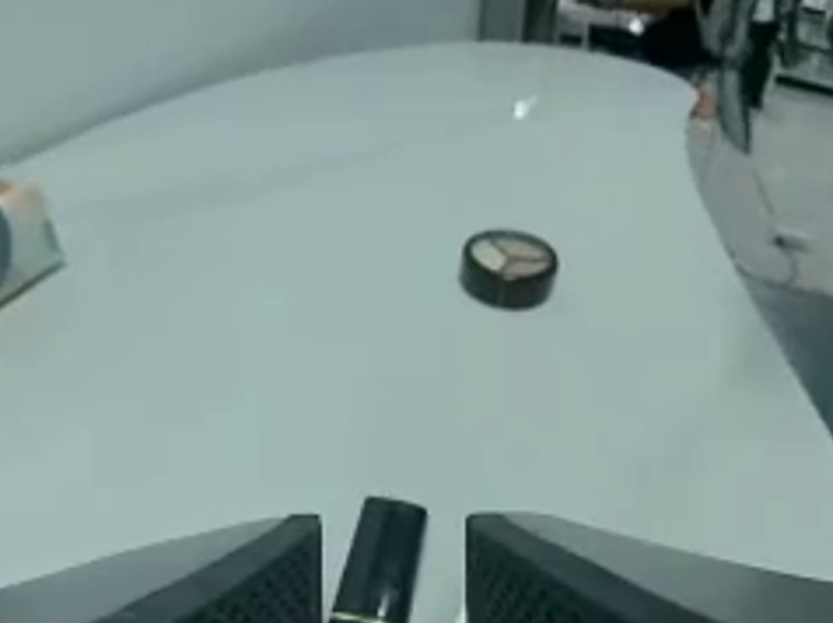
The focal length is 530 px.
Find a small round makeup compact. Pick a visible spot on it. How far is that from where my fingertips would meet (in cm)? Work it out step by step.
Where the fingertips would meet: pixel (417, 503), depth ~ 11.0 cm
Small round makeup compact: pixel (505, 264), depth ~ 25.4 cm
Ahead = object depth - fingertip depth = 25.4 - 11.0 = 14.4 cm
Right of the fingertips ~ 5.3 cm
Down from the fingertips ~ -5.2 cm
Total distance = sqrt(ahead**2 + right**2 + down**2) = sqrt(14.4**2 + 5.3**2 + (-5.2)**2) = 16.2 cm
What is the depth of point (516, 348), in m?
0.229
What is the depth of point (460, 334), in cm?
23.7
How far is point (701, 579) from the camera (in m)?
0.066
